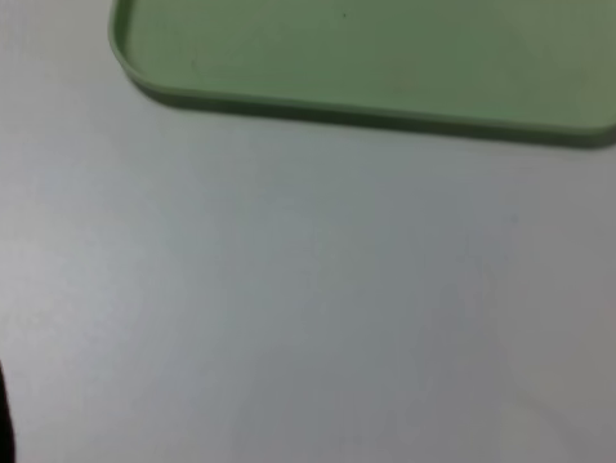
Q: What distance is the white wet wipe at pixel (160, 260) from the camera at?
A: I can't find the white wet wipe in this picture.
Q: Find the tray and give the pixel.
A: (382, 114)
